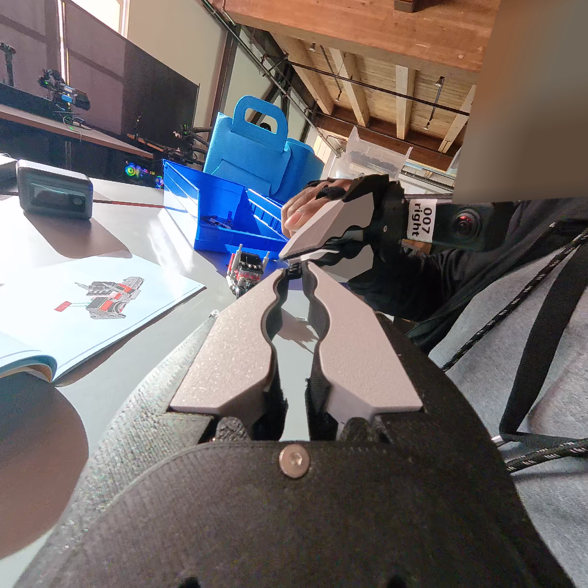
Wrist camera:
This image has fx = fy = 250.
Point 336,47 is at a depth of 3419mm.
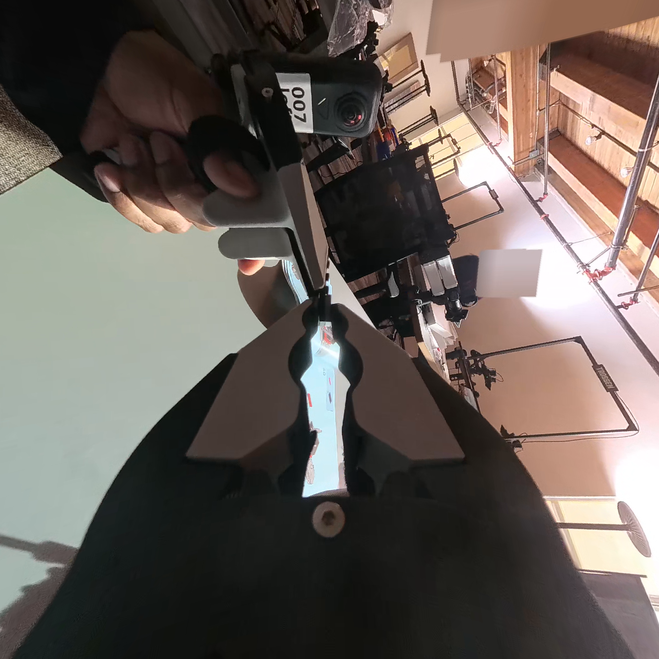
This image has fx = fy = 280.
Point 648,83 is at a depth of 2973mm.
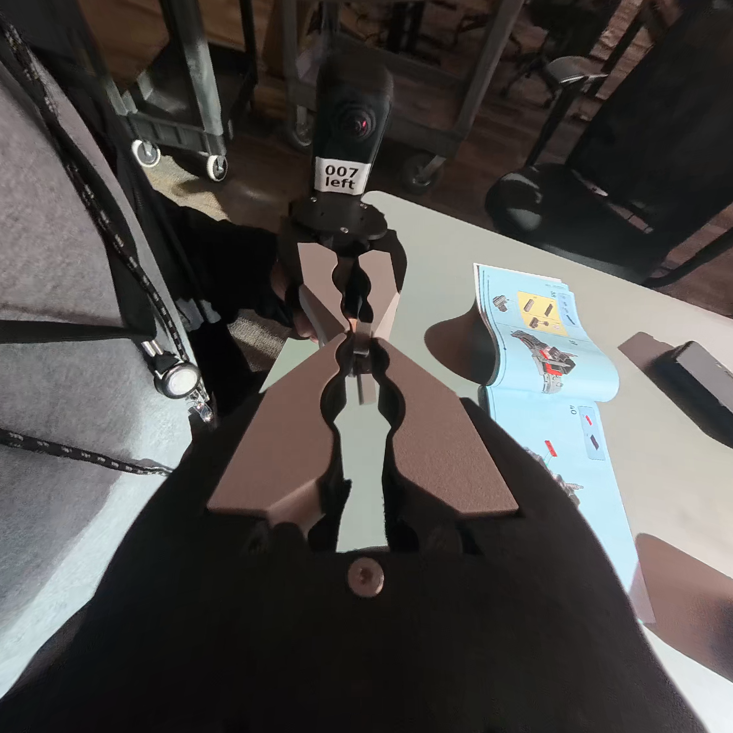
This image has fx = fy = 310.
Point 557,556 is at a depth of 58mm.
